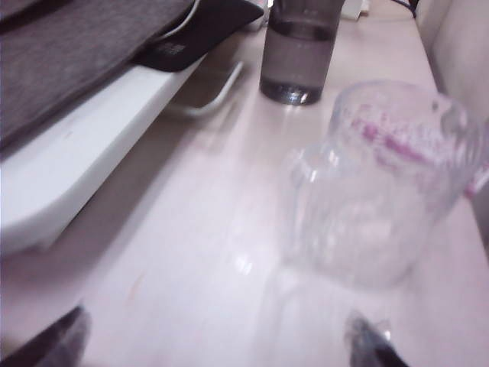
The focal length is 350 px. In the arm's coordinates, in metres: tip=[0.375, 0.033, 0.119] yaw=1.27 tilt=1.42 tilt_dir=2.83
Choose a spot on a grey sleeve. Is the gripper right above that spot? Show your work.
Grey sleeve: pixel (53, 65)
Where the gripper would land: below the picture
Error right in the picture ~ -0.130 m
Error up in the picture ~ 0.188 m
Picture right, in the arm's axes = (cos(yaw), sin(yaw)) = (cos(1.27), sin(1.27)) = (0.296, 0.955)
Picture up, in the arm's axes = (-sin(yaw), cos(yaw)) = (-0.955, 0.296)
Move = error right * picture right + error up * picture up = -0.130 * (0.296, 0.955) + 0.188 * (-0.955, 0.296) = (-0.218, -0.069) m
Goal = tip + move = (0.375, 0.033) + (-0.218, -0.069) = (0.157, -0.036) m
Distance to move = sqrt((-0.218)**2 + (-0.069)**2) = 0.229 m
Lined up (within 0.02 m)? 0.229 >= 0.02, so no
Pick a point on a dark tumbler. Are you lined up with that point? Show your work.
Dark tumbler: pixel (297, 50)
Where the gripper would land: below the picture
Error right in the picture ~ 0.054 m
Error up in the picture ~ 0.308 m
Picture right, in the arm's axes = (cos(yaw), sin(yaw)) = (cos(1.27), sin(1.27)) = (0.296, 0.955)
Picture up, in the arm's axes = (-sin(yaw), cos(yaw)) = (-0.955, 0.296)
Move = error right * picture right + error up * picture up = 0.054 * (0.296, 0.955) + 0.308 * (-0.955, 0.296) = (-0.278, 0.143) m
Goal = tip + move = (0.375, 0.033) + (-0.278, 0.143) = (0.097, 0.176) m
Distance to move = sqrt((-0.278)**2 + 0.143**2) = 0.313 m
Lined up (within 0.02 m)? 0.313 >= 0.02, so no
